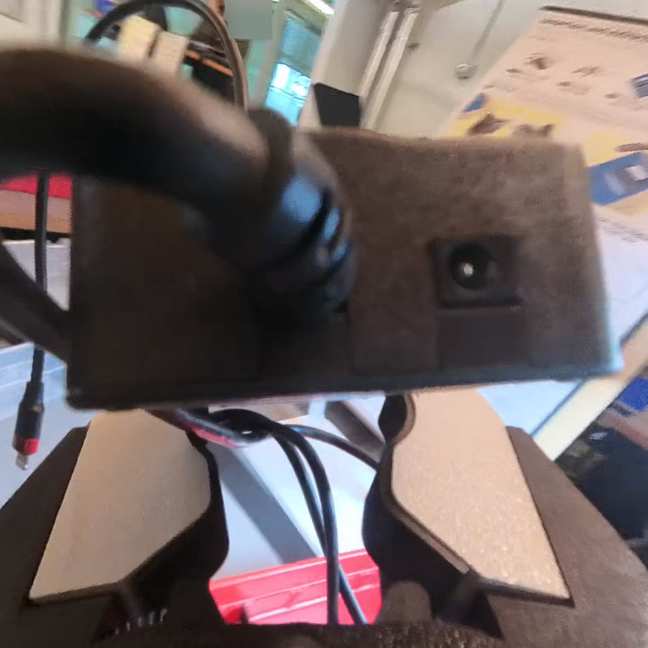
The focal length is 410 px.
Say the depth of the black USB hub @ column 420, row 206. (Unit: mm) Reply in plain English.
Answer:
About 47 millimetres from the camera.
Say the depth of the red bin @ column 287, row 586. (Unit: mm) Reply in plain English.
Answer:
About 290 millimetres from the camera.
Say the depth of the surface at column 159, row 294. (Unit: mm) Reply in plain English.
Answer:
About 44 millimetres from the camera.
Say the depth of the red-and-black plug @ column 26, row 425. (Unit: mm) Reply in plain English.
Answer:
About 215 millimetres from the camera.
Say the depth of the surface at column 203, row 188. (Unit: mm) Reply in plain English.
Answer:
About 35 millimetres from the camera.
